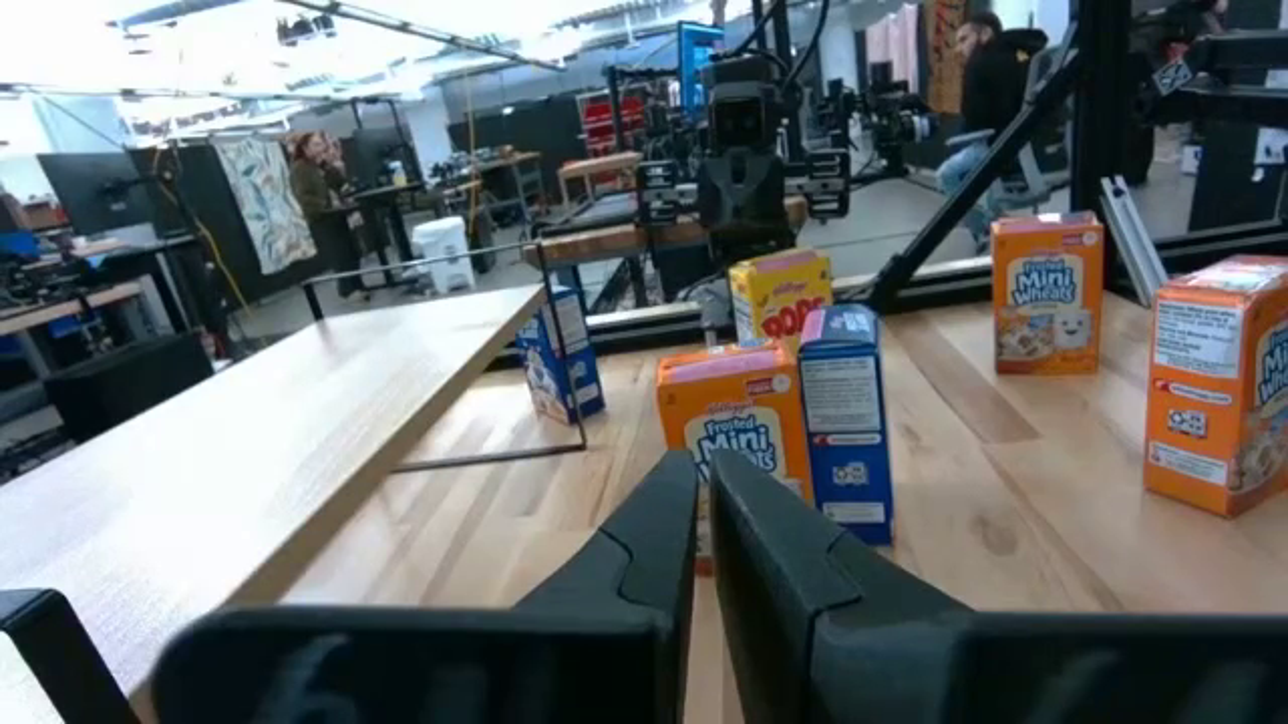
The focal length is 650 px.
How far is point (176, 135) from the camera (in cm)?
409.4
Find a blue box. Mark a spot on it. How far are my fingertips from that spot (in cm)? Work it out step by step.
Where the fingertips would meet: at (708, 481), depth ~ 11.0 cm
Blue box: at (838, 358), depth ~ 33.5 cm
Ahead = object depth - fingertip depth = 33.5 - 11.0 = 22.5 cm
Right of the fingertips ~ 8.8 cm
Down from the fingertips ~ -2.4 cm
Total distance = sqrt(ahead**2 + right**2 + down**2) = sqrt(22.5**2 + 8.8**2 + (-2.4)**2) = 24.3 cm
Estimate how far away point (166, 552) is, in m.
0.21
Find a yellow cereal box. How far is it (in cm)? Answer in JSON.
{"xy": [779, 282], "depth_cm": 49.7}
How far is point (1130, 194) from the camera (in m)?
0.67
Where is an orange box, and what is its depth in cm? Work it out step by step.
Location: (1218, 350)
Edges: (1216, 264), (1216, 511)
Size in the image = 511 - 264 = 247 px
True size ~ 13.1 cm
Distance = focal length * true size / size in the image = 650 * 13.1 / 247 = 34.5 cm
